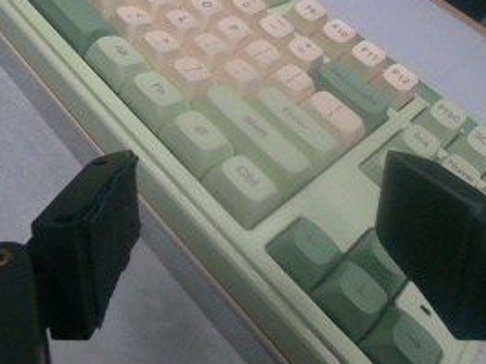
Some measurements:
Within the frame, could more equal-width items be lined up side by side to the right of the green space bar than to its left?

yes

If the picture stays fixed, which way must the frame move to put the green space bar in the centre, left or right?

left

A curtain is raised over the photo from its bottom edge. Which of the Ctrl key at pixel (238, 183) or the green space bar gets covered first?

the Ctrl key

